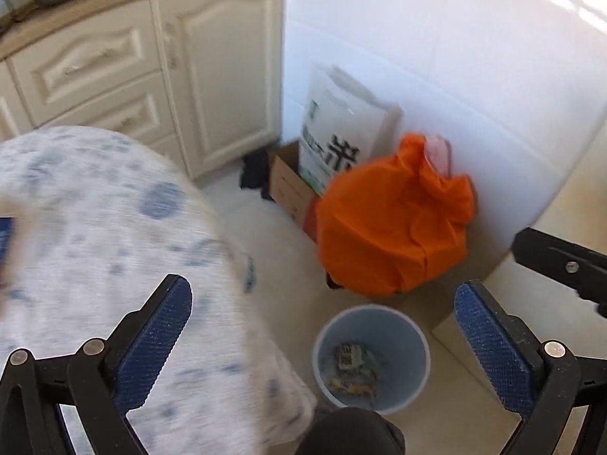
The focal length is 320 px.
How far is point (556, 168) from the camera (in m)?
0.501
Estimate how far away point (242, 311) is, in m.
0.185
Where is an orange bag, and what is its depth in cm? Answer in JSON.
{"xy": [392, 220], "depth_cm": 69.1}
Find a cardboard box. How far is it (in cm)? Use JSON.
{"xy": [290, 192], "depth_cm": 101.9}
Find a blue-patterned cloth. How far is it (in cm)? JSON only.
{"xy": [108, 218], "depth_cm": 21.9}
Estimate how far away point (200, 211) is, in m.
0.234
